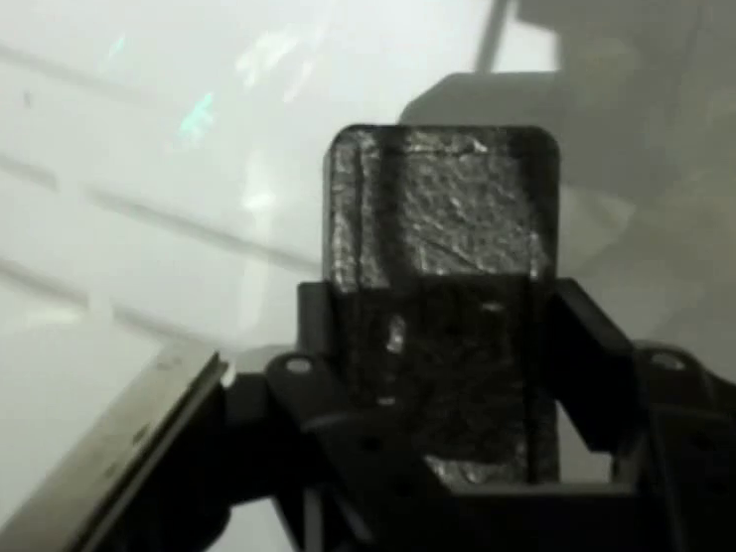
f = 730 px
Q1. camera to the eraser @ 446,287 distance pls
A1. 0.163 metres

Q2. camera to the point at 391,225 distance pls
A2. 0.163 metres

Q3. how far is the point at 408,509 from the point at 343,248 in real life
A3. 0.083 metres

Q4. Tell me if the point at 100,499 is nearer to the camera than 0.2 metres. Reply YES or NO.
A4. YES

Q5. What's the camera depth reading for the point at 343,248?
A5. 0.160 metres

Q6. Give the depth of the point at 311,321 relative to the camera.
A6. 0.141 metres

